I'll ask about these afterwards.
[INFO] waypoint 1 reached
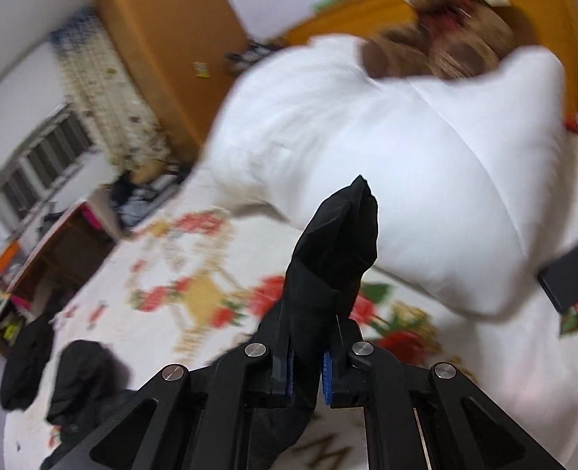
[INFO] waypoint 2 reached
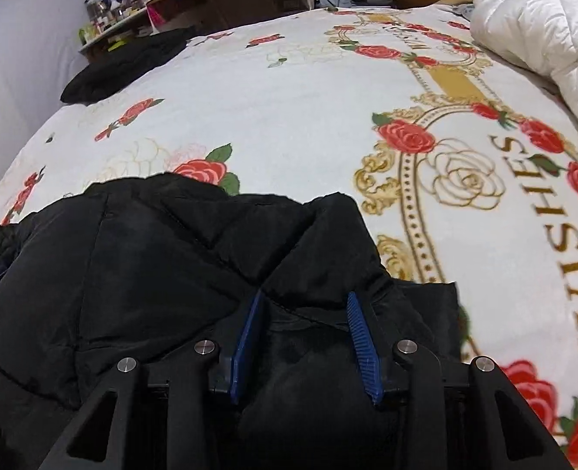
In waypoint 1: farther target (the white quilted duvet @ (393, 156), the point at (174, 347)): The point at (174, 347).
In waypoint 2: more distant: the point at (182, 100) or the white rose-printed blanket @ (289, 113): The point at (182, 100).
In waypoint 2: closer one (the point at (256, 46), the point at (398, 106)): The point at (398, 106).
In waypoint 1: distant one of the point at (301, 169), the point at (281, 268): The point at (281, 268).
